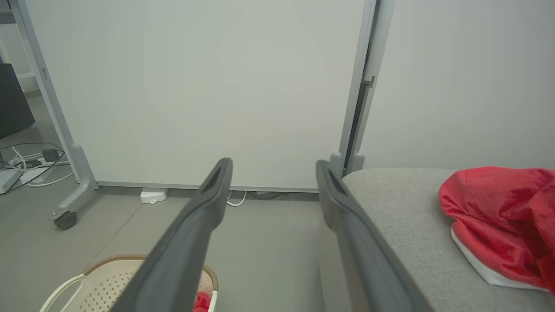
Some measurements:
The surface at (158, 162) appears at a camera distance of 786 millimeters.
The surface at (511, 94) appears at a camera distance of 640 millimeters.
The surface at (184, 17) appears at a camera distance of 571 millimeters.
